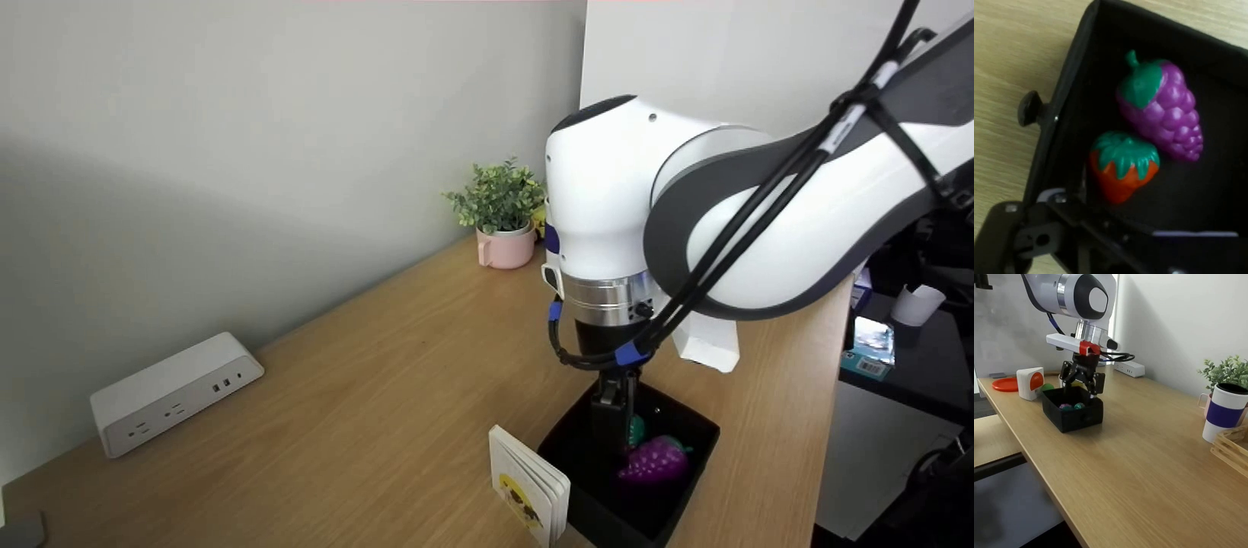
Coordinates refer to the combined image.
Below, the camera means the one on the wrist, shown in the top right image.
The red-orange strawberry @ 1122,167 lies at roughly 0.16 metres from the camera.
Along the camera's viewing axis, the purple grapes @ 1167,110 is 0.16 metres out.
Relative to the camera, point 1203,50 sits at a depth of 0.16 metres.
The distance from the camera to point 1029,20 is 0.20 metres.
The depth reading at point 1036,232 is 0.11 metres.
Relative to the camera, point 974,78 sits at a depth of 0.20 metres.
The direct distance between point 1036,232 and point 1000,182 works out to 0.12 metres.
